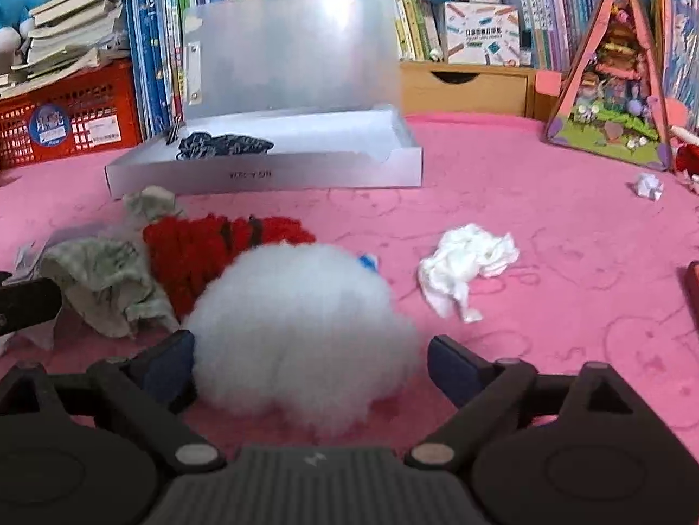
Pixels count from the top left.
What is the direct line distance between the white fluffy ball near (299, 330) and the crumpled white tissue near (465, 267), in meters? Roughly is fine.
approx. 0.10 meters
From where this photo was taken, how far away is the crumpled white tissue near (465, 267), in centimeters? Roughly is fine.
approx. 20 centimeters
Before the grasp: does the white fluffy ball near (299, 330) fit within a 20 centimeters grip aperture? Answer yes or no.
yes
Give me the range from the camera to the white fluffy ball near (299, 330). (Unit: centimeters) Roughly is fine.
approx. 14 centimeters
